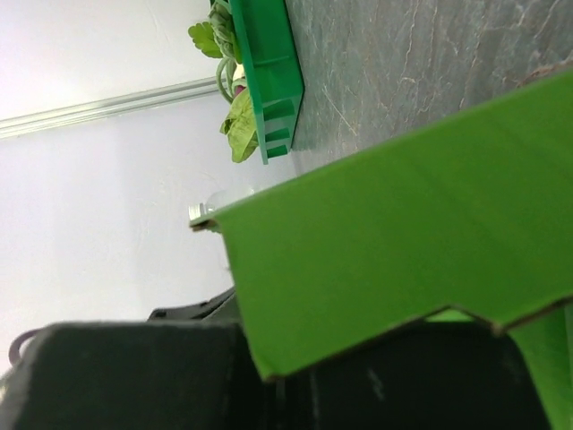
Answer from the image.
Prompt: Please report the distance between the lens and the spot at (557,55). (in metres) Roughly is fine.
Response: That's 0.08 metres.

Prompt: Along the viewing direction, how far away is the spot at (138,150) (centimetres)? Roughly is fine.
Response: Depth: 83 centimetres.

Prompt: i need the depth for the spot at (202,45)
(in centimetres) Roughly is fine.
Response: Depth: 68 centimetres.

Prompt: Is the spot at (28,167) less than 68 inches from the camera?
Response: yep

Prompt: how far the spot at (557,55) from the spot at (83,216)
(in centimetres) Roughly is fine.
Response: They're about 90 centimetres apart.

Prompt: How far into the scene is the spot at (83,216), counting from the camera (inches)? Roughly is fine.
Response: Approximately 32 inches.

